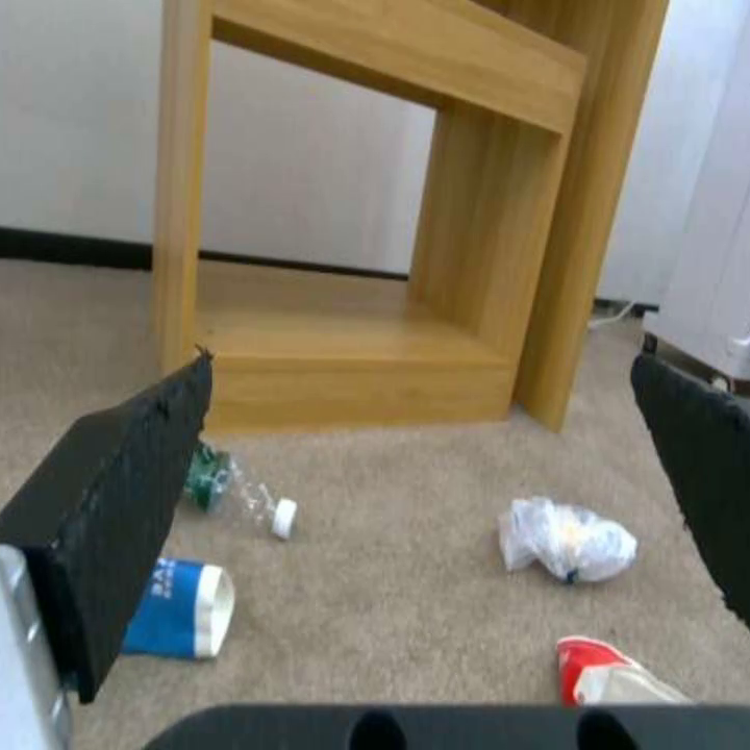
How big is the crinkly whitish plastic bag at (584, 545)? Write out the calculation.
Real size ~ 16.1 cm
Edge pixels: (499, 527), (635, 556)
Apparent size = sqrt((635 - 499)**2 + (556 - 527)**2) = 139 px
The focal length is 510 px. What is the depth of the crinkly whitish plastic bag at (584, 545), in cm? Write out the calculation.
Depth = focal length * real size / apparent size = 510 * 16.1 / 139 = 59.1 cm
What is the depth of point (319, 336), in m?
0.806
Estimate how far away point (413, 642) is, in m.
0.506
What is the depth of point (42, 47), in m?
1.004
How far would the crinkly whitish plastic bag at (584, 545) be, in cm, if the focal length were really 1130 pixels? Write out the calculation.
Depth = focal length * real size / apparent size = 1130 * 16.1 / 139 = 130.9 cm
